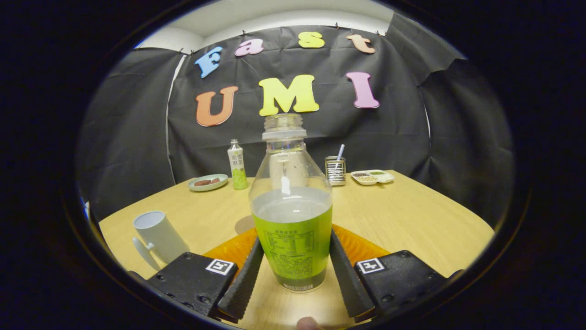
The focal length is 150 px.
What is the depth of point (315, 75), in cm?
69.7
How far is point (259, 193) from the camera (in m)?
0.10
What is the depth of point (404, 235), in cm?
18.6
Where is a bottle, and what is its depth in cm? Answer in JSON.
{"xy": [290, 195], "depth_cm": 9.8}
